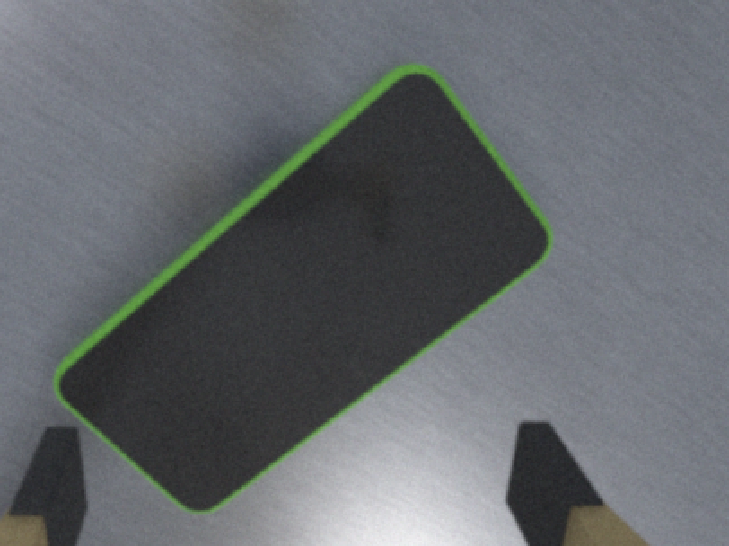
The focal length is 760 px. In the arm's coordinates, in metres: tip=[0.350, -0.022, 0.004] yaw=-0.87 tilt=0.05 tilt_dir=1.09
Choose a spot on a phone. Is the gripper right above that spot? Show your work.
Phone: pixel (309, 293)
Going straight down, the gripper lands at: (285, 298)
Gap right in the image ~ 0.008 m
Gap up in the image ~ 0.001 m
Image right, in the arm's axes = (cos(yaw), sin(yaw)) = (cos(-0.87), sin(-0.87)) = (0.645, -0.764)
Image up, in the arm's axes = (-sin(yaw), cos(yaw)) = (0.764, 0.645)
Move = gap right * image right + gap up * image up = 0.008 * (0.645, -0.764) + 0.001 * (0.764, 0.645) = (0.006, -0.005) m
Goal = tip + move = (0.350, -0.022) + (0.006, -0.005) = (0.356, -0.027) m
Length of the move = sqrt(0.006**2 + (-0.005)**2) = 0.008 m
Lined up (within 0.02 m)? 0.008 < 0.02, so yes
